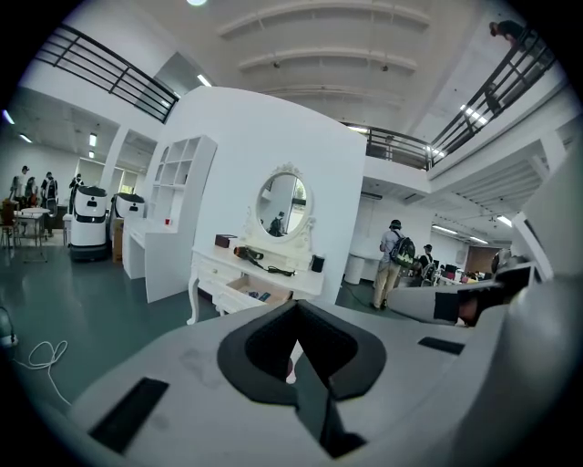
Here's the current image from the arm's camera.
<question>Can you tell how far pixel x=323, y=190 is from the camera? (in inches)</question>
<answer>43.8 in, roughly.</answer>
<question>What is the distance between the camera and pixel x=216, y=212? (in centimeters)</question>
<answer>138.3 cm from the camera.</answer>
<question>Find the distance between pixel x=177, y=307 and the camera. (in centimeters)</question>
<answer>Around 106.8 cm.</answer>
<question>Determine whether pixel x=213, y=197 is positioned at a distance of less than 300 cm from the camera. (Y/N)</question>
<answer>Y</answer>
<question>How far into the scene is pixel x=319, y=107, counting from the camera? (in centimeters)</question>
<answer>Estimated at 351.6 cm.</answer>
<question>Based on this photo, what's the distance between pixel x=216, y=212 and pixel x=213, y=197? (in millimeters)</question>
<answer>Looks like 183 mm.</answer>
